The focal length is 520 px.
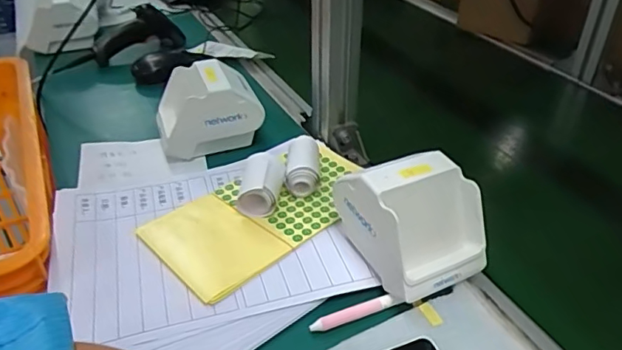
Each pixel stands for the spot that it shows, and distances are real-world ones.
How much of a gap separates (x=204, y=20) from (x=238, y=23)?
0.083m

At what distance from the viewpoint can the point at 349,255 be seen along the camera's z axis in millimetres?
484

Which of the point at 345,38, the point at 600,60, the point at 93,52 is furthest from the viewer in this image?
the point at 93,52

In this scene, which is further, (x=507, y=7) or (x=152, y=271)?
(x=507, y=7)

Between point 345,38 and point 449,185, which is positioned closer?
point 449,185

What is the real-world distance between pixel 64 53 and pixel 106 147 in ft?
1.066

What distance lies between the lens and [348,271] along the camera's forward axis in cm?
46.5

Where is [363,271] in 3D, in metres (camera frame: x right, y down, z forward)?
(0.047, 0.086, 0.465)

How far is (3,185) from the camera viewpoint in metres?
0.834

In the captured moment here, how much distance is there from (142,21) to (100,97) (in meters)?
0.175

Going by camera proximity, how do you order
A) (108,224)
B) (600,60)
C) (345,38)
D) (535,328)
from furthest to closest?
(600,60) → (345,38) → (108,224) → (535,328)

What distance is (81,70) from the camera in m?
0.828

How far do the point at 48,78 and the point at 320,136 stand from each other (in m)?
0.459

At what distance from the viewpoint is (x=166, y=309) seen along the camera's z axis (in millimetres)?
428

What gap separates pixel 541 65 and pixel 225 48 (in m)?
0.532

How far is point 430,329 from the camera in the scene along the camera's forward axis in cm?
41.9

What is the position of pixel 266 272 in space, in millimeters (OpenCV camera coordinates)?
(-40, 86, 461)

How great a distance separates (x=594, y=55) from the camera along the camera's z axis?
76.8 centimetres

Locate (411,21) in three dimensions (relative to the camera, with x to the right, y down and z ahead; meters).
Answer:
(0.242, -0.371, 1.256)

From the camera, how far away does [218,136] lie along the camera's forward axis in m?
0.619

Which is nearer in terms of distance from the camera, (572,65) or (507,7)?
(572,65)

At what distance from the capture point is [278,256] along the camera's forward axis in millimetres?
478

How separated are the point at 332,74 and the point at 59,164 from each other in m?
0.403
